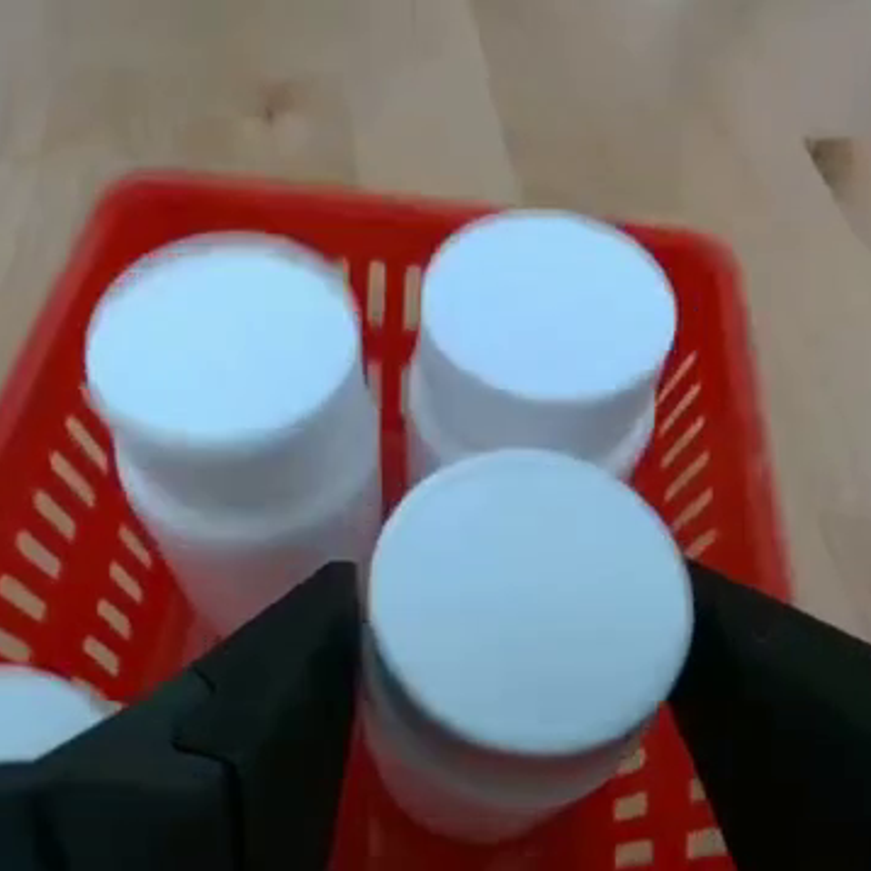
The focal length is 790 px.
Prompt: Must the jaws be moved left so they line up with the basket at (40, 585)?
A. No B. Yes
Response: B

